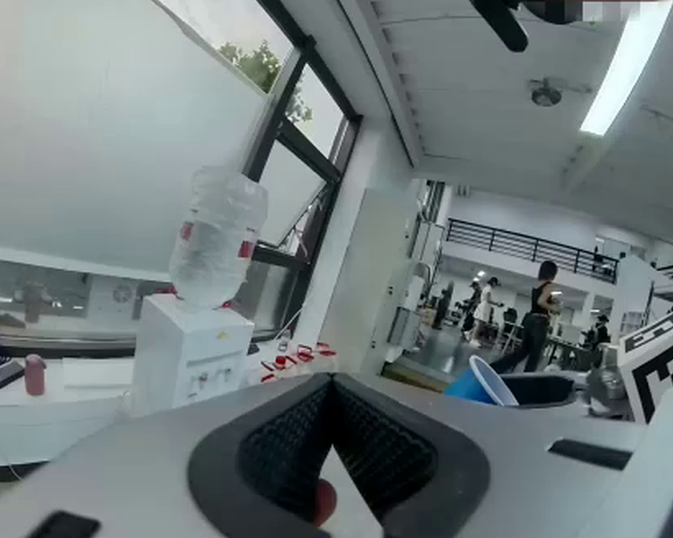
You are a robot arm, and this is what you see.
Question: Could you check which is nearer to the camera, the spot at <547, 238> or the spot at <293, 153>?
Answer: the spot at <293, 153>

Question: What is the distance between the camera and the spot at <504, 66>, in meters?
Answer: 1.27 meters

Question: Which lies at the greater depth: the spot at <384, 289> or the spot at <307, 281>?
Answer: the spot at <307, 281>

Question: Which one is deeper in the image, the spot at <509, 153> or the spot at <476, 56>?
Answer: the spot at <509, 153>

